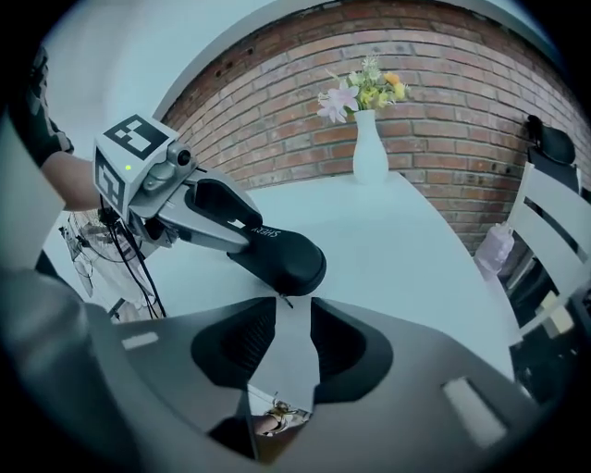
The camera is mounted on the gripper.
How far back from the lens is point (342, 196)? A rough figure will do.
344 millimeters

How far back from the lens is point (224, 177)? A rough figure will do.
167 millimeters

How far back from the lens is point (306, 255)? A rough figure will do.
137 millimeters

How far back from the lens is point (271, 240)? A rough figure will do.
155 millimeters

How far back from the lens is point (394, 216)? A rough figure will do.
222 millimeters

How far back from the lens is point (407, 231)? A rough figure will do.
183 millimeters

the depth at point (260, 114)? A rough figure will do.
459 millimeters

